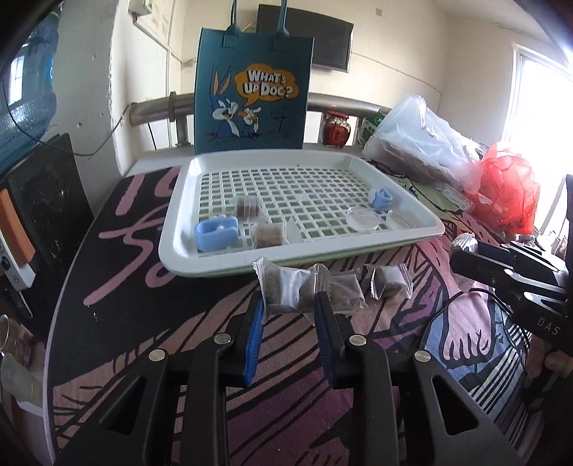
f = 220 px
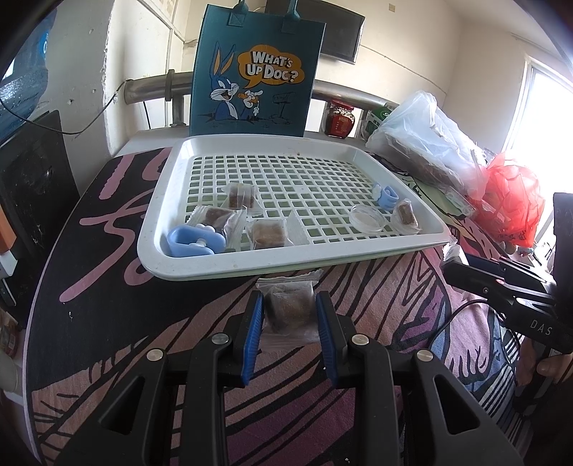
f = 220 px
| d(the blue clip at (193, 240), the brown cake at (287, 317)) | 8.8 cm |
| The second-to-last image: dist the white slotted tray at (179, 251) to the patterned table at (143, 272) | 5.3 cm |
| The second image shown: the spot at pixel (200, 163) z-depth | 26.9 cm |
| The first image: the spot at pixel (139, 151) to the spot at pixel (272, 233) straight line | 52.0 cm |
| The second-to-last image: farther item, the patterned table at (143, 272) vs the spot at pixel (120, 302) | The patterned table at (143, 272) |
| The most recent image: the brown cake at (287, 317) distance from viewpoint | 11.1 cm |
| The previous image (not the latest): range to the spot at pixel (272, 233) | 18.8 cm |
